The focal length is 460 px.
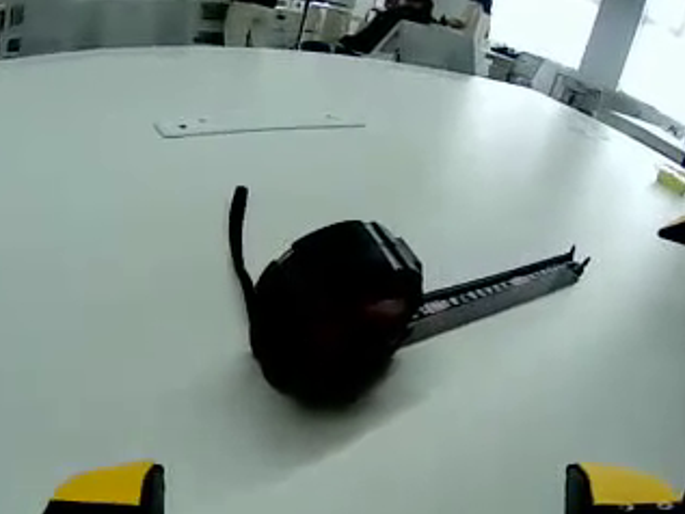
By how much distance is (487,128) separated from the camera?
2.861ft

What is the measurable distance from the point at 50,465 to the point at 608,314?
1.425ft

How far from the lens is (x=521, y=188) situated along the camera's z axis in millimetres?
599

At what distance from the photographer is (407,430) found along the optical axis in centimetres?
22.6

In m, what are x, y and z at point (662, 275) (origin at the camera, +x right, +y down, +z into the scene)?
(0.407, 0.022, 0.476)

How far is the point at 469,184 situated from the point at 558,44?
6.00 m

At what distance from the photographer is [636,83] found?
450.6cm

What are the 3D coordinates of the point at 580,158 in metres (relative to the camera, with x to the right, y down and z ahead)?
(0.527, -0.224, 0.900)

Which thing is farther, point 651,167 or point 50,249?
point 651,167

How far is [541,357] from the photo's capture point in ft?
0.97

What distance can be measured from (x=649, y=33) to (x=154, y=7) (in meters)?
5.83

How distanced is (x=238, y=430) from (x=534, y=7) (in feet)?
22.20

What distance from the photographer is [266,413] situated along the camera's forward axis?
21.9 centimetres

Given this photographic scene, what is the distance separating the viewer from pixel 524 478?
209 mm

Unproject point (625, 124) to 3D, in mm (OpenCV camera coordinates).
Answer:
(2290, -1113, 3084)

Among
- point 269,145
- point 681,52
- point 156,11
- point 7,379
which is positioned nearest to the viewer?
point 7,379

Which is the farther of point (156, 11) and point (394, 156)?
point (156, 11)

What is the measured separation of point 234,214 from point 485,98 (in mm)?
1092

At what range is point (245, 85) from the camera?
2.443 ft

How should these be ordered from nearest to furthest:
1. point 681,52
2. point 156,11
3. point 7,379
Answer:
point 7,379 → point 156,11 → point 681,52

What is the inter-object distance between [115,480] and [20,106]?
637mm

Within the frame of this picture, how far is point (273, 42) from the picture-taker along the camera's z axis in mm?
2980

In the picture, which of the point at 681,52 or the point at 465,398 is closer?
the point at 465,398
